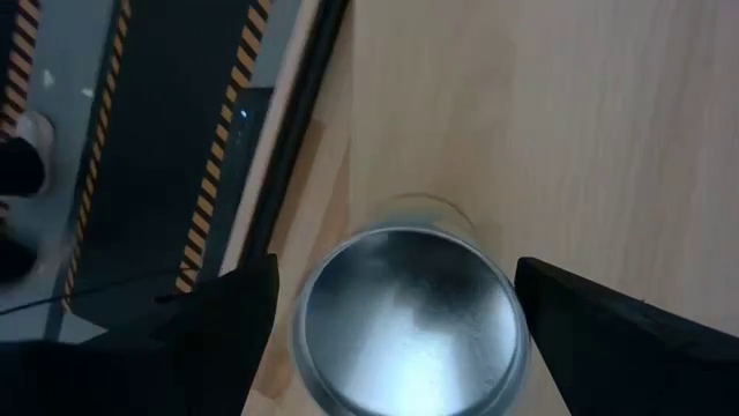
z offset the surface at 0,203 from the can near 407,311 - 124.3 centimeters
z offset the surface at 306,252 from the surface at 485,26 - 18.6 centimeters
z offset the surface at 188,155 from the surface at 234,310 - 112.8 centimeters
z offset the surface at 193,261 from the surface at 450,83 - 107.5 centimeters
